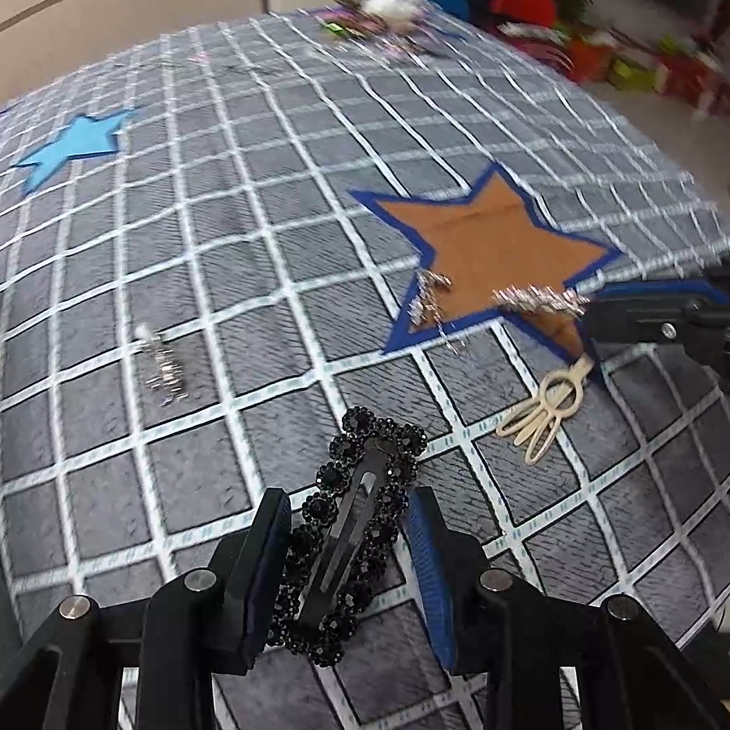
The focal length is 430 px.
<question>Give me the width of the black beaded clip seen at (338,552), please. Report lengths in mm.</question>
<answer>28 millimeters</answer>
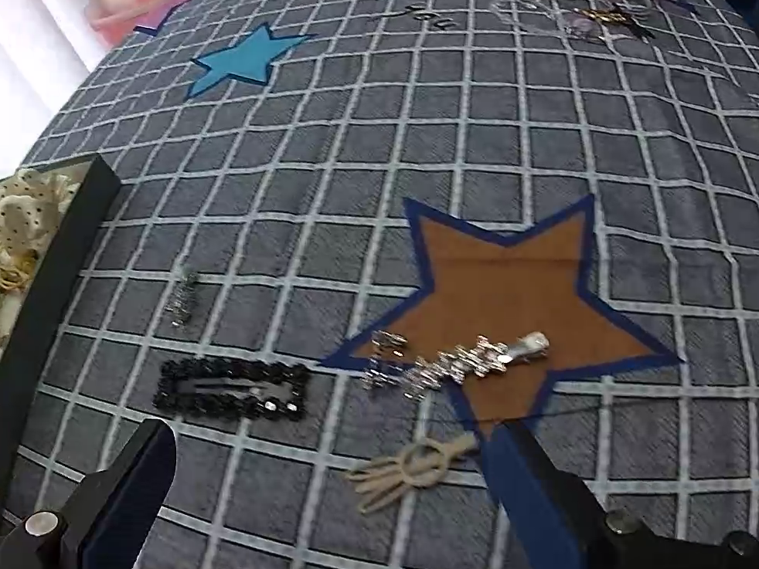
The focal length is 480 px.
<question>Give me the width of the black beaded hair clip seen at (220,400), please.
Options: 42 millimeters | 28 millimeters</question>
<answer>28 millimeters</answer>
